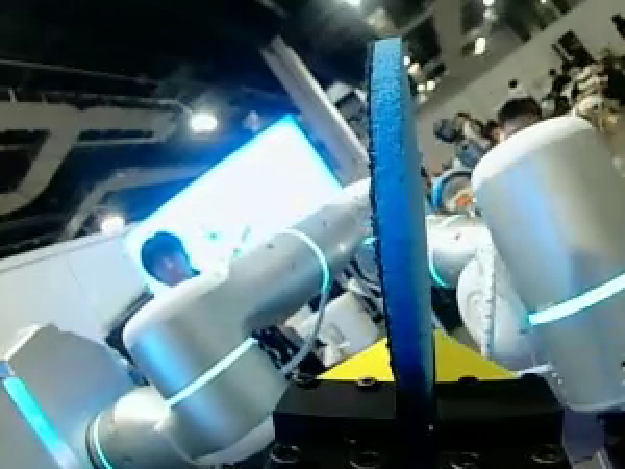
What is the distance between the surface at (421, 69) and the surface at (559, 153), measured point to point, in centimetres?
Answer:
The 3D distance between the surface at (421, 69) and the surface at (559, 153) comes to 707.0 centimetres.
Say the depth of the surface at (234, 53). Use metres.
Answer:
Seen from the camera, the surface at (234, 53) lies at a depth of 6.324 metres.
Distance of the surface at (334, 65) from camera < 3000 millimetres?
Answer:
No
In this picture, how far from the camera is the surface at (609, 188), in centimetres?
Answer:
The camera sees the surface at (609, 188) at a depth of 21.7 centimetres.
